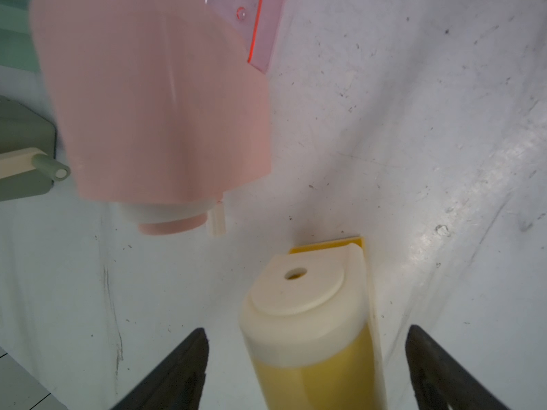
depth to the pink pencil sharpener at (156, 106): 7 cm
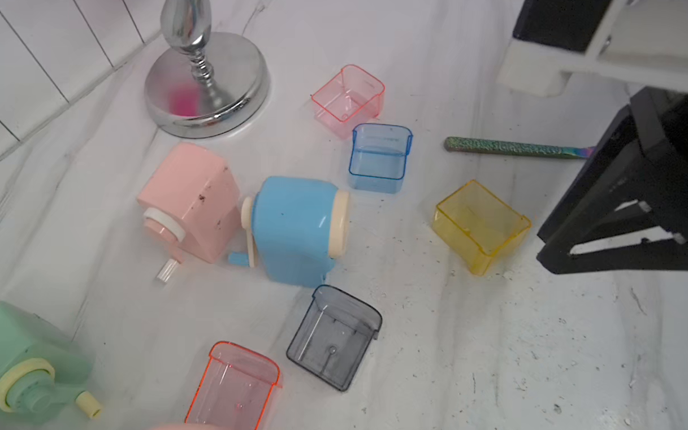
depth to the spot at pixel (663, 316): 32 cm
